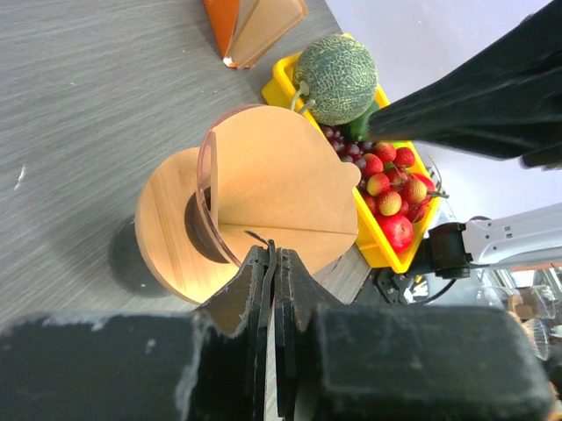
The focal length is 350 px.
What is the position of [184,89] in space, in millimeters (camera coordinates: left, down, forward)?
(123, -156, 434)

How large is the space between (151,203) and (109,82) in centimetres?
22.8

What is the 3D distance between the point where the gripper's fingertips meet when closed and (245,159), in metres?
0.090

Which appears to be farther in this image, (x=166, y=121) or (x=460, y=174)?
(x=460, y=174)

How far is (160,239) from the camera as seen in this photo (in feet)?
0.719

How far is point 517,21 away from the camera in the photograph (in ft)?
1.966

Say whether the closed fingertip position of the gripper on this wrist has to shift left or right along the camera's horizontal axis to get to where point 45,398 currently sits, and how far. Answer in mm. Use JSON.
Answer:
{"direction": "left", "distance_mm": 17}

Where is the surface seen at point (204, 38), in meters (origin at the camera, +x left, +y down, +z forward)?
(0.108, -0.243, 0.478)

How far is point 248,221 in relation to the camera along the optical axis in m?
0.247

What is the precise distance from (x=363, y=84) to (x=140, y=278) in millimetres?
356

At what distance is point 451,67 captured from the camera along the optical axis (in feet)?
2.266

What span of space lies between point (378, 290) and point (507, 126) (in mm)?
465

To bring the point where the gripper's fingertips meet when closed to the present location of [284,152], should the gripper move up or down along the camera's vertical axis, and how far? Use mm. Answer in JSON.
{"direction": "up", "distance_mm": 58}

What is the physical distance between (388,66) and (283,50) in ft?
0.950

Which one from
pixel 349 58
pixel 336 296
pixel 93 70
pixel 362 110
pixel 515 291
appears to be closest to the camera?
pixel 93 70

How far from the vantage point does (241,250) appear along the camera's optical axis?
23.5cm

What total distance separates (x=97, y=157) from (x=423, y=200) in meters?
0.501

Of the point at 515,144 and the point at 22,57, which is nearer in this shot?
the point at 515,144

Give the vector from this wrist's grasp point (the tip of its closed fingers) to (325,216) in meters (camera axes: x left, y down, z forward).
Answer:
(-0.032, -0.016, 0.079)

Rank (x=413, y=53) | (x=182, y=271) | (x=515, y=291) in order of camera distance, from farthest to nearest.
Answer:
(x=515, y=291) → (x=413, y=53) → (x=182, y=271)

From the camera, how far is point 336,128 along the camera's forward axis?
53.2 centimetres

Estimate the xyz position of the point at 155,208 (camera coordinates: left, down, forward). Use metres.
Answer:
(0.081, -0.003, 0.222)

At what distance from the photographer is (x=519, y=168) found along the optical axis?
740 millimetres

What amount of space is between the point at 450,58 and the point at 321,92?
39.9cm

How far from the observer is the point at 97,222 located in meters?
0.329

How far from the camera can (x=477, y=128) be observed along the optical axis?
0.505 ft

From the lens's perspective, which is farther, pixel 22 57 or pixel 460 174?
pixel 460 174
